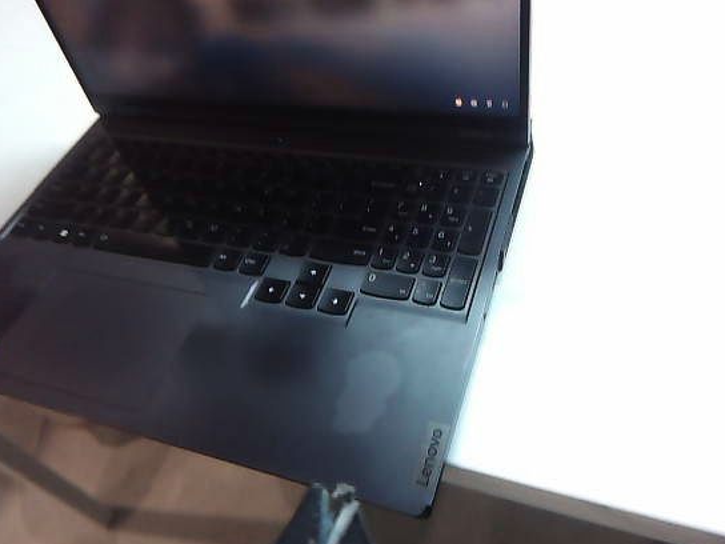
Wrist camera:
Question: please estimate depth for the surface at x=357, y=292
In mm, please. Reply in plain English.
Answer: Relative to the camera, the surface at x=357, y=292 sits at a depth of 344 millimeters.

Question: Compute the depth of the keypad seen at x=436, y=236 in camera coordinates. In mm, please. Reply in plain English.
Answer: Seen from the camera, the keypad seen at x=436, y=236 lies at a depth of 355 millimeters.

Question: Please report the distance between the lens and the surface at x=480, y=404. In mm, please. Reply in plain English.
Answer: Measured from the camera, the surface at x=480, y=404 is 297 millimeters away.

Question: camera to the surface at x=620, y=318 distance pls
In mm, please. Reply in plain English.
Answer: The camera's distance to the surface at x=620, y=318 comes out to 310 millimeters.

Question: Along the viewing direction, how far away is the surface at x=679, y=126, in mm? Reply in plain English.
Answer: The surface at x=679, y=126 sits 386 millimeters from the camera.

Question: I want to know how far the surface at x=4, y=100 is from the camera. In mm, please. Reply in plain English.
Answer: Seen from the camera, the surface at x=4, y=100 lies at a depth of 619 millimeters.

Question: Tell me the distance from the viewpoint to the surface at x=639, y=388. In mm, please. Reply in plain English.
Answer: The camera sees the surface at x=639, y=388 at a depth of 285 millimeters.

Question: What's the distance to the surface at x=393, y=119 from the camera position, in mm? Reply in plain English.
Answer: From the lens, the surface at x=393, y=119 is about 410 millimeters away.

